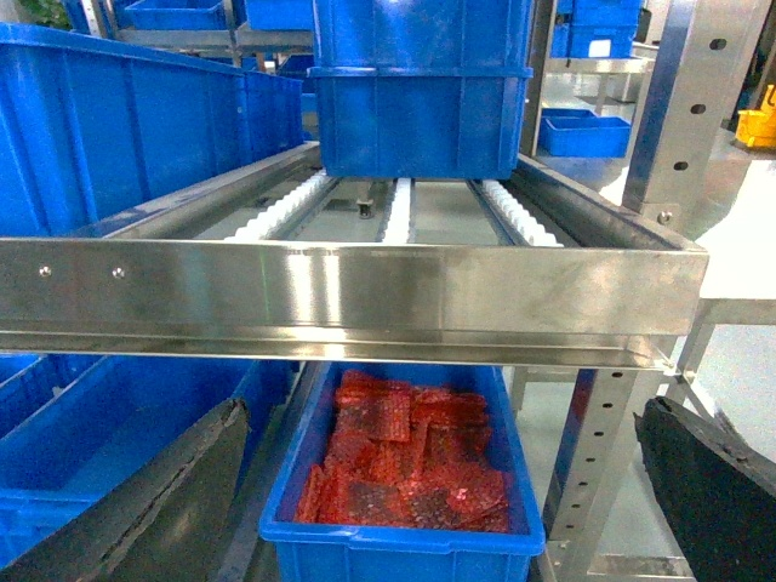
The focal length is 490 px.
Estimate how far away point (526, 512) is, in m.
0.627
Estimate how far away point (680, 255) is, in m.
0.345
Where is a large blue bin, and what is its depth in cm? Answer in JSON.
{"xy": [392, 124], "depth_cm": 79.0}
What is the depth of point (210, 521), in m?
0.085
